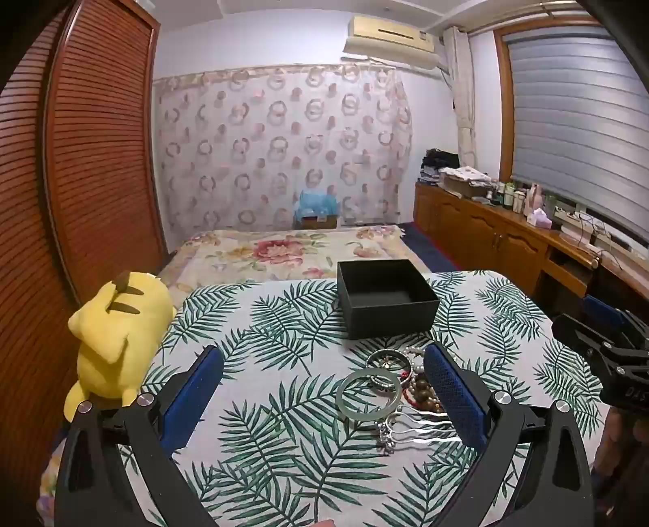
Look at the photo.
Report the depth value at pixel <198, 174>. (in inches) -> 73.1
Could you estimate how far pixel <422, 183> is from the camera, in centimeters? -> 215.0
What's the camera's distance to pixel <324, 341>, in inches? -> 13.2
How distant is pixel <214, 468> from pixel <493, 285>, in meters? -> 0.568
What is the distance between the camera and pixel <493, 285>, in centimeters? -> 44.8
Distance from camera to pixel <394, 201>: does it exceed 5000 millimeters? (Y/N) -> N
